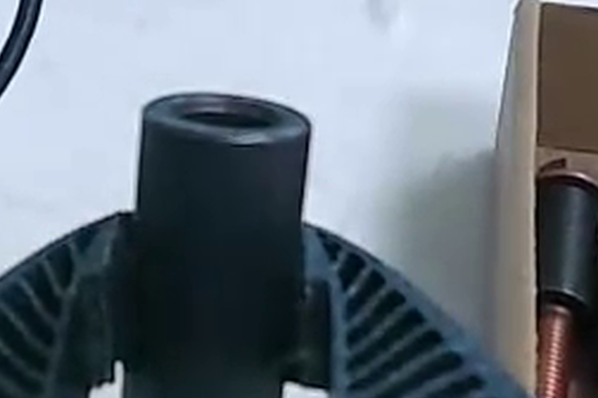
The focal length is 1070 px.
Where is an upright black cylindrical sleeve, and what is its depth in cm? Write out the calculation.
Location: (219, 195)
Opposite edges: (129, 265), (304, 277)
Apparent span = √((304 − 129)² + (277 − 265)²) = 175 px
Real span ≈ 2.1 cm
Depth = focal length × real span ÷ apparent span = 1070 × 2.1 ÷ 175 = 12.8 cm
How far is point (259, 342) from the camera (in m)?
0.124
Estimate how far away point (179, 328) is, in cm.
12.3
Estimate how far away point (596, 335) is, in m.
0.234
